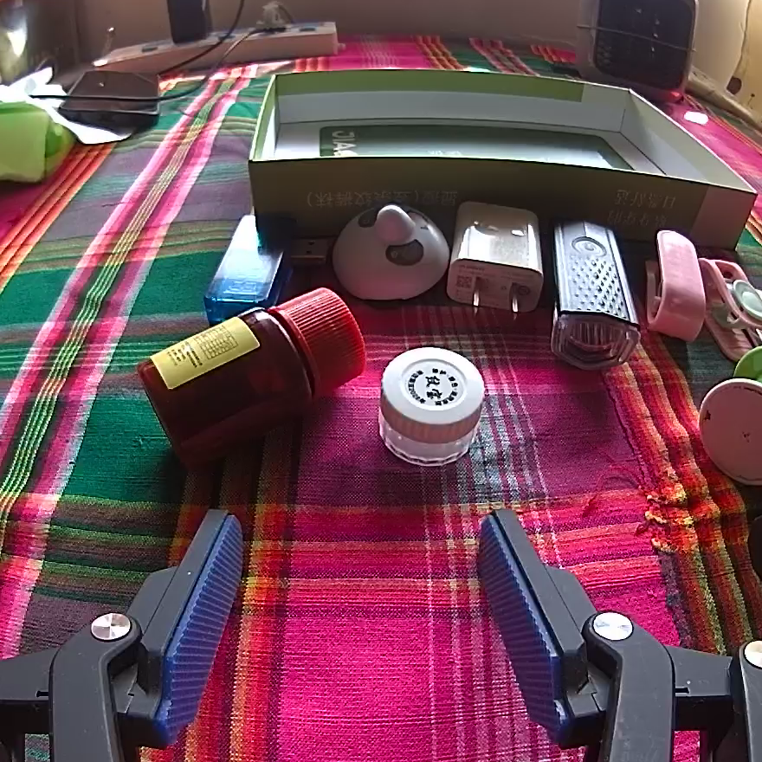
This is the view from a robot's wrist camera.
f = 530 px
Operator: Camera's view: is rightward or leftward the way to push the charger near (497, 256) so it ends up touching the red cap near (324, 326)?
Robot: Leftward
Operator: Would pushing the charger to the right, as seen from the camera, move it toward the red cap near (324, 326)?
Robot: No
